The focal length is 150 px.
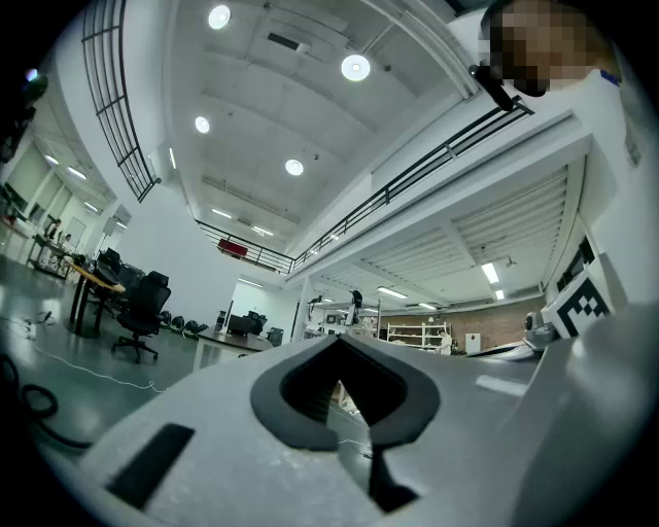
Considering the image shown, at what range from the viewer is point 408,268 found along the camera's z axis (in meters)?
3.304

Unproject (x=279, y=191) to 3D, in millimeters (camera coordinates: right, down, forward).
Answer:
(-2258, -2927, 5994)

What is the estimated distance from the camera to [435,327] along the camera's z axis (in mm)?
5397

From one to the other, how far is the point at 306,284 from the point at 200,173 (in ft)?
23.335

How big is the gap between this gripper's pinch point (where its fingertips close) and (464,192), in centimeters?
189.0

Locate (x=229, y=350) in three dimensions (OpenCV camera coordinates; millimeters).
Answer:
(-926, 788, 1118)

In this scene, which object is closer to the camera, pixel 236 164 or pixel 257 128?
pixel 257 128

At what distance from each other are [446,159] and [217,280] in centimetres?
554.3

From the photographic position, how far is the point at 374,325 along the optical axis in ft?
8.156

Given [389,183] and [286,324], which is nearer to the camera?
[389,183]

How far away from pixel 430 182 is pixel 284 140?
15.395 feet

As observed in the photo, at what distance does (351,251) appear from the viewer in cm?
268.6

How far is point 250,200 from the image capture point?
6533 millimetres

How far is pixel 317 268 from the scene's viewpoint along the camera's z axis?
375.5 cm

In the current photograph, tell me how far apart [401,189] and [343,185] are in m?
2.366

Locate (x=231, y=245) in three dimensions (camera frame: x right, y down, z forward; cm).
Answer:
(-395.8, -63.3, 537.1)

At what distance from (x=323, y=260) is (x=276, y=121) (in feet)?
14.377

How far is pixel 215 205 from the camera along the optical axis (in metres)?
6.972

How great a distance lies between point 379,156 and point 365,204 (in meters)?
1.371

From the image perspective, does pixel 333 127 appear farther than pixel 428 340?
No

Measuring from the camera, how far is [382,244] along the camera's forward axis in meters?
2.250

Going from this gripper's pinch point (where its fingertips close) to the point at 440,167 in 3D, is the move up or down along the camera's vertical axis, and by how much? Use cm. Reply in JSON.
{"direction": "up", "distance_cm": 154.0}

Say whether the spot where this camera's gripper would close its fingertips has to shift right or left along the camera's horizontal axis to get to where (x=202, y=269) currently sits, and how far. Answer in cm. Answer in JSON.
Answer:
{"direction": "left", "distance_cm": 344.3}

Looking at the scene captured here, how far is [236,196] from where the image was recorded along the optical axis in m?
6.268

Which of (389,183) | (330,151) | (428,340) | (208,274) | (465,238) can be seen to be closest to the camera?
(465,238)

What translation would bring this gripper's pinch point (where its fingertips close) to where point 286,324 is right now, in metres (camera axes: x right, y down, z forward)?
(-2.108, 2.775, 6.432)

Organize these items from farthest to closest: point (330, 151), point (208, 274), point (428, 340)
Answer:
point (428, 340)
point (330, 151)
point (208, 274)
